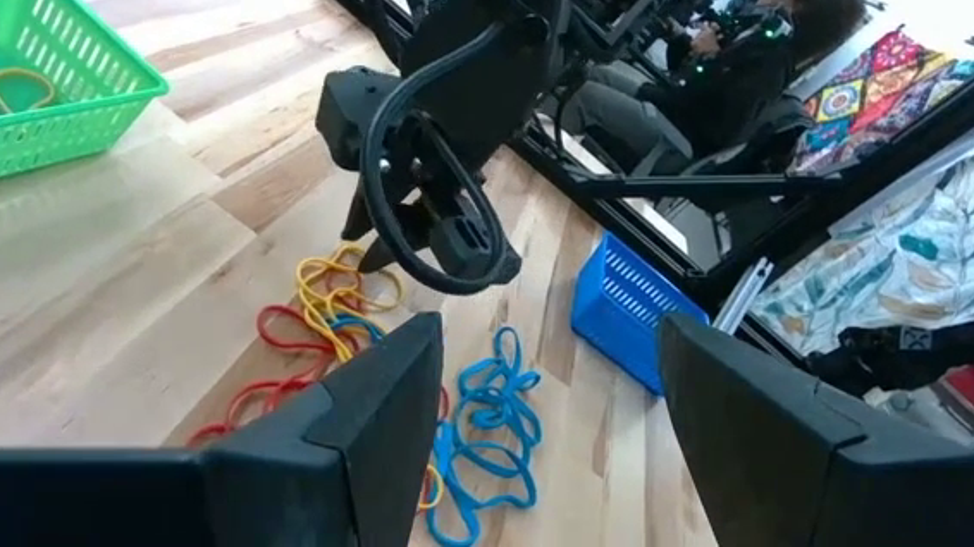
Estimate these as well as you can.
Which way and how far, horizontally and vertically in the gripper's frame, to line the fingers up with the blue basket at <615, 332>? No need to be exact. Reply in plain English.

The gripper should go 4 inches right and 8 inches down.

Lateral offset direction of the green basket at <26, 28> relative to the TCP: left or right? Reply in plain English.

Should be left.

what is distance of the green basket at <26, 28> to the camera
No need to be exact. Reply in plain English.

It's roughly 13 inches from the lens.

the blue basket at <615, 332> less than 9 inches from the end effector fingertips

no

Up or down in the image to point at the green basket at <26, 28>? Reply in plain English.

Shift up.

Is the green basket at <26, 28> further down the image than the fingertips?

No.

